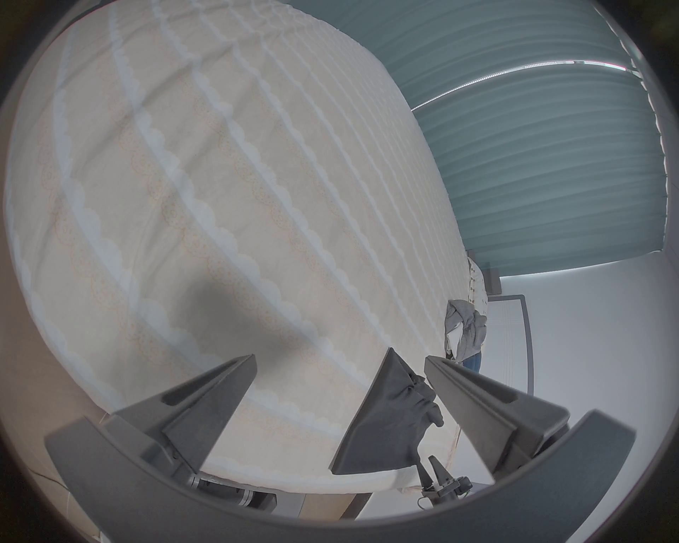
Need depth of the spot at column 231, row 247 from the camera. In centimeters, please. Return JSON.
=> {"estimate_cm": 13.6}
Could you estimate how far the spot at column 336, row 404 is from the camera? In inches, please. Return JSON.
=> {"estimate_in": 7.6}
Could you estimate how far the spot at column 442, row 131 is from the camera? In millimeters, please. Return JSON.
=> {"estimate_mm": 1030}
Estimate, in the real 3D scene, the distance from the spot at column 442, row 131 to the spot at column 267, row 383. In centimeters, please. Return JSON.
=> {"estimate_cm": 166.0}
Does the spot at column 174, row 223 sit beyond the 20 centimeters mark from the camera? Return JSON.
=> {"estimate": false}
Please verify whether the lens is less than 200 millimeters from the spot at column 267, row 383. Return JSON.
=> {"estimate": true}
